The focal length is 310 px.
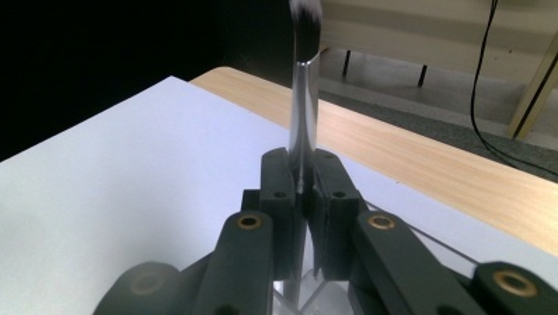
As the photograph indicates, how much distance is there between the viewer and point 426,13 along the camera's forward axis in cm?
116.3

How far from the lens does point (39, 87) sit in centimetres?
65.3

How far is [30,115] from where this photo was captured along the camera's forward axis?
2.148ft

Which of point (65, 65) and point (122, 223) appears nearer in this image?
point (122, 223)

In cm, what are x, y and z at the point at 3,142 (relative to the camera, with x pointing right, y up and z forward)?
(-59.5, 3.3, 63.8)

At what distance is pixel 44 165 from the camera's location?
35.6cm

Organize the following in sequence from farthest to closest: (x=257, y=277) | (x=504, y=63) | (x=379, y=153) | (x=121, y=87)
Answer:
(x=504, y=63) > (x=121, y=87) > (x=379, y=153) > (x=257, y=277)

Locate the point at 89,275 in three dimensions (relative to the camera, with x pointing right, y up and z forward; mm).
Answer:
(-154, -96, 242)

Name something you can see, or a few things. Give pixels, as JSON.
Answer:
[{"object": "makeup brush", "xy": [304, 93]}]

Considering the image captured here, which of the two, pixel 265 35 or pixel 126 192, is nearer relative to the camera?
pixel 126 192

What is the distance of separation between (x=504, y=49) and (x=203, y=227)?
126.6cm

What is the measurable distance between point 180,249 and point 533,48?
1.296 meters

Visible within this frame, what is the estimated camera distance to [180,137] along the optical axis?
367mm

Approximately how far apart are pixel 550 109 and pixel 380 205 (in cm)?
158.8

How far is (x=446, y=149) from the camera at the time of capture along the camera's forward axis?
33.7 cm

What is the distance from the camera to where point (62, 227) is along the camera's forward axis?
0.282 metres

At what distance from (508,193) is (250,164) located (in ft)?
0.800

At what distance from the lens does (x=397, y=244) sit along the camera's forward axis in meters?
0.063
